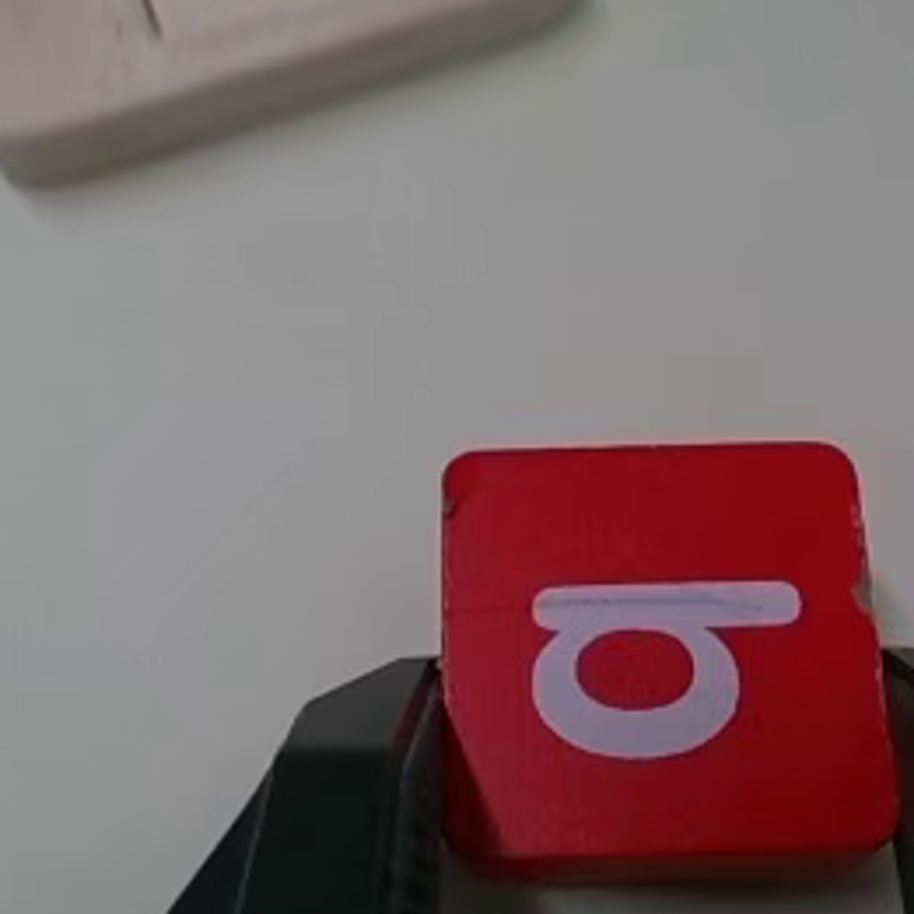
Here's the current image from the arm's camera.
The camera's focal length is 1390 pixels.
Question: Picture the camera frozen in place: which way must the red block near <667, 712> move to reach the horizontal centre of the image?
(a) left (b) right
Answer: a

Question: Quick one: the red block near <667, 712> narrower than 4cm?
(a) Yes (b) No
Answer: a

